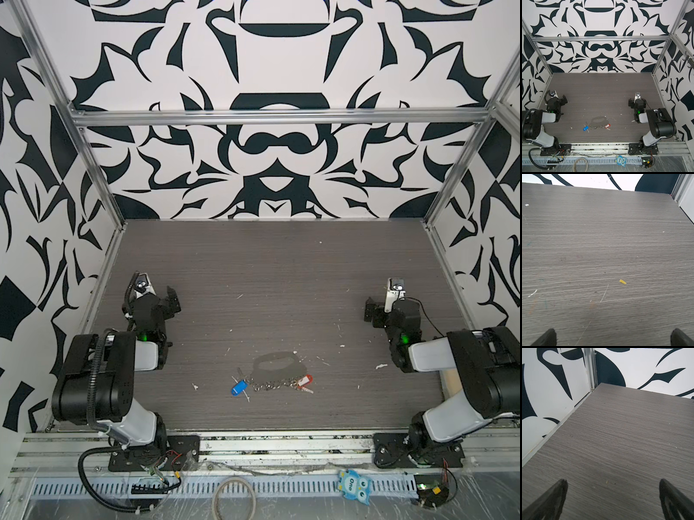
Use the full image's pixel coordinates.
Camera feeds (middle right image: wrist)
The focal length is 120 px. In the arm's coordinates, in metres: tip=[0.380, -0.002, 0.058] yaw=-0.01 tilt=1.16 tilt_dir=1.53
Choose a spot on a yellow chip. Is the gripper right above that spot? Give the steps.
Yellow chip: pixel (622, 281)
Going straight down, the gripper lands at: (609, 344)
Gap right in the image ≈ 0.019 m
Gap up in the image ≈ 0.078 m
Image right, in the arm's axes = (cos(yaw), sin(yaw)) = (cos(-0.01), sin(-0.01)) = (1.000, -0.010)
Image up, in the arm's axes = (-sin(yaw), cos(yaw)) = (0.010, 1.000)
Move = gap right * image right + gap up * image up = 0.019 * (1.000, -0.010) + 0.078 * (0.010, 1.000) = (0.020, 0.078) m
Target = tip + move = (0.380, -0.002) + (0.020, 0.078) = (0.400, 0.076) m
Distance to move = sqrt(0.020^2 + 0.078^2) = 0.081 m
Lined up (within 0.02 m)? 0.081 >= 0.02, so no
